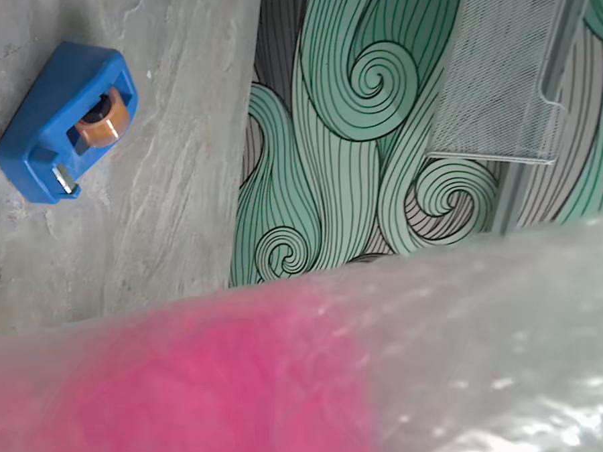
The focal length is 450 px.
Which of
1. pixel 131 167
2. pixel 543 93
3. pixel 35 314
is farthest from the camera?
pixel 543 93

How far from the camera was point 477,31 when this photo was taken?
0.724 metres

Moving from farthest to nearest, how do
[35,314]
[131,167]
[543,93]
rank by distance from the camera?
1. [543,93]
2. [131,167]
3. [35,314]

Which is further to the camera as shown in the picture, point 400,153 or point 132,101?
point 400,153

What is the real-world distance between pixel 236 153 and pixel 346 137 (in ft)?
0.611

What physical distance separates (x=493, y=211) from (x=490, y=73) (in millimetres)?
180

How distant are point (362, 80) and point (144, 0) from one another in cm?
41.8

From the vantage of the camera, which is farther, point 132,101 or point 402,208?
point 402,208

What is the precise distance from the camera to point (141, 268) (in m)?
0.483

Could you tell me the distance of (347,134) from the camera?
2.598 ft

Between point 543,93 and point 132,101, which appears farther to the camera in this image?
point 543,93

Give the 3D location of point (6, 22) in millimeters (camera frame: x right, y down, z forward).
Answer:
(-195, -127, 284)

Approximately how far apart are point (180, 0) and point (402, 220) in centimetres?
46.3

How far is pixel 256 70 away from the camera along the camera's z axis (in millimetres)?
808

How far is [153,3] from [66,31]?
133 millimetres

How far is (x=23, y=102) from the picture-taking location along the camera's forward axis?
11.76 inches

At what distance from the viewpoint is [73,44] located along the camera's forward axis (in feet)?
1.093

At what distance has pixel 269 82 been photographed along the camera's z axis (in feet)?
2.630

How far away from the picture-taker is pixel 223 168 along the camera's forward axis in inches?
26.99

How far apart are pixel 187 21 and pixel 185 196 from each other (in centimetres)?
18.5

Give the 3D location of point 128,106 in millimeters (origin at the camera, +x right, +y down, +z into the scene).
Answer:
(-139, -88, 352)

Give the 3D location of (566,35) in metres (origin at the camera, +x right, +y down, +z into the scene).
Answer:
(0.326, -0.220, 0.709)

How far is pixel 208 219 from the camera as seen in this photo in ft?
2.166
